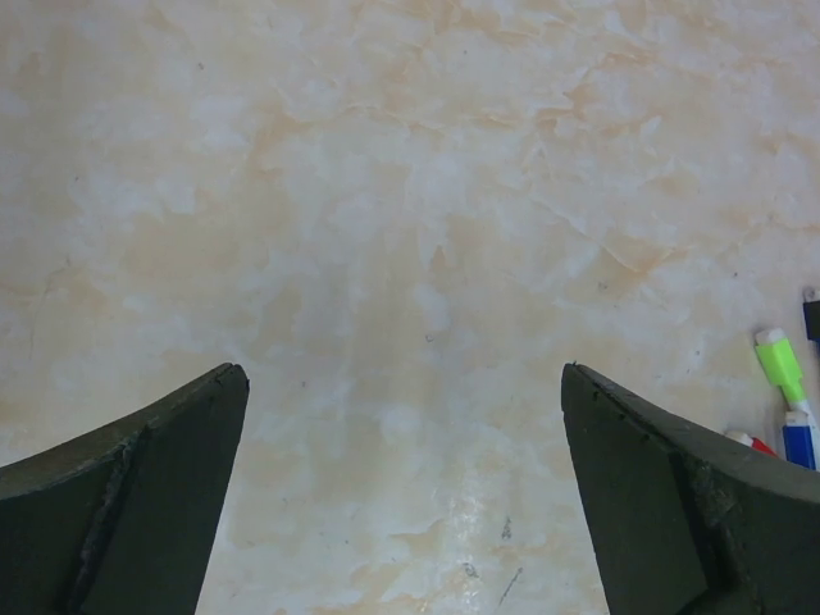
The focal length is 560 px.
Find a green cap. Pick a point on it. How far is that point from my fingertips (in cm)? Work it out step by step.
Where the fingertips would meet: pixel (401, 379), depth ≈ 14.9 cm
Green cap: pixel (774, 349), depth ≈ 30.0 cm
Ahead = object depth − fingertip depth = 30.0 − 14.9 = 15.1 cm
Right of the fingertips ≈ 20.4 cm
Down from the fingertips ≈ 0.3 cm
Distance = √(ahead² + right² + down²) = √(15.1² + 20.4² + 0.3²) = 25.4 cm
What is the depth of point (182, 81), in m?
0.263
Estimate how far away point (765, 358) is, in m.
0.306
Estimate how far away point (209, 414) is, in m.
0.122
